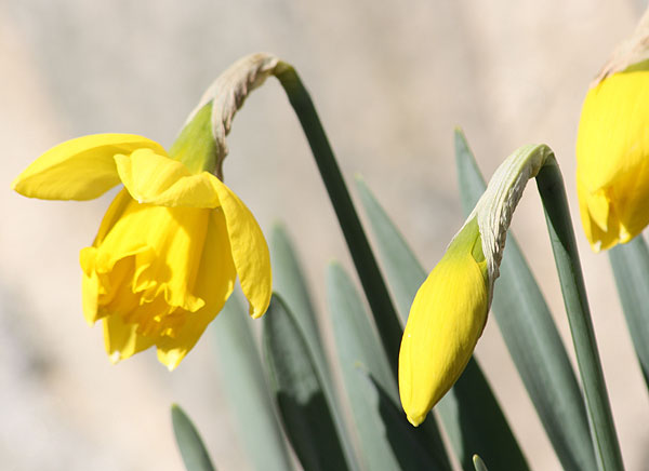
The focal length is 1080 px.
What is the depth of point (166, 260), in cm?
27.5
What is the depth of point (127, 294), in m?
0.279
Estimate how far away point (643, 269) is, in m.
0.358
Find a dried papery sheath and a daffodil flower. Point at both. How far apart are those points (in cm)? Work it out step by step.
Dried papery sheath: at (505, 201), depth: about 24.5 cm
Daffodil flower: at (460, 291), depth: about 23.5 cm
Gap across the image: about 2.3 cm
Depth gap = 24.5 - 23.5 = 1.0 cm
Total distance = sqrt(gap across the image^2 + depth gap^2) = sqrt(2.3^2 + 1.0^2) = 2.5 cm
